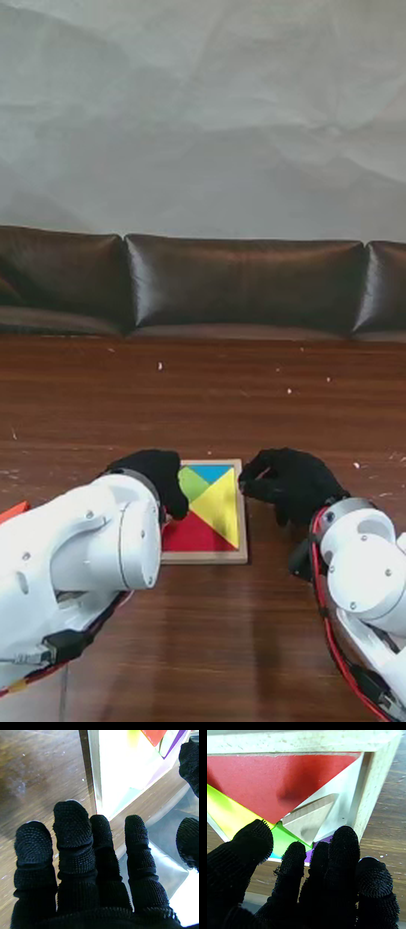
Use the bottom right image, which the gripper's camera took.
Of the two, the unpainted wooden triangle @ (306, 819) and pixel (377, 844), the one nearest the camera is the unpainted wooden triangle @ (306, 819).
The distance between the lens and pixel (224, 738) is 8.7 cm.
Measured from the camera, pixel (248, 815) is 13.8 cm away.
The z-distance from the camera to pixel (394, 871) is 19.7 cm.
